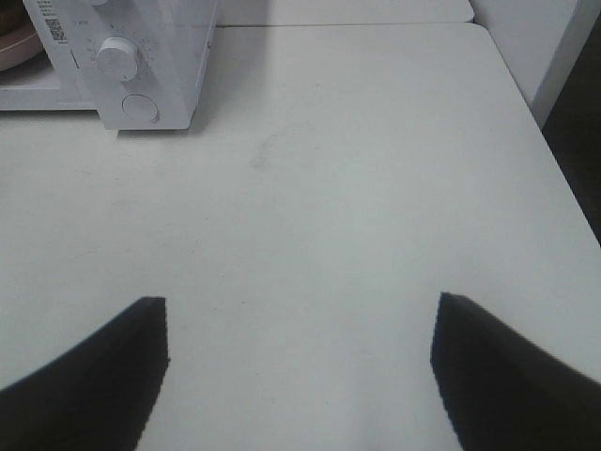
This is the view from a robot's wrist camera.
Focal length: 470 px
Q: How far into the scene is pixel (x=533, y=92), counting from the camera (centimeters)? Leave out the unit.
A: 58.8
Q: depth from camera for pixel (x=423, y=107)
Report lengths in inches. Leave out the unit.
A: 22.8
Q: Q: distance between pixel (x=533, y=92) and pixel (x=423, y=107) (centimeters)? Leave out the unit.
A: 14.1
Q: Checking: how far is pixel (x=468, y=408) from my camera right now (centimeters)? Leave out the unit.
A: 10.2
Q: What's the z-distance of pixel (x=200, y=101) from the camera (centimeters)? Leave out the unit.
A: 58.7
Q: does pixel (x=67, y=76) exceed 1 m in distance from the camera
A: no
